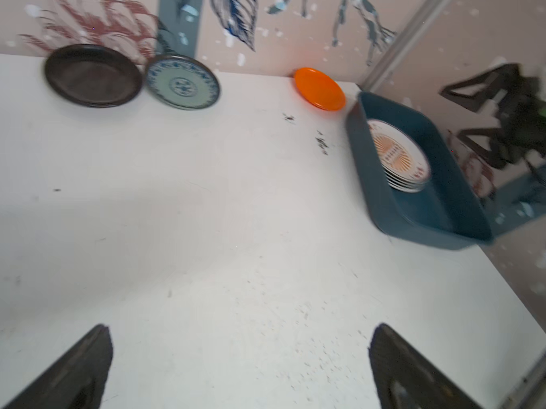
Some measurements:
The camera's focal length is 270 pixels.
Question: Quick check: width of the shallow round sunburst plate located at <180, 80>? (Unit: cm)
Answer: 14.8

Question: depth of the black plate located at <92, 75>
(Unit: cm)
Answer: 46.6

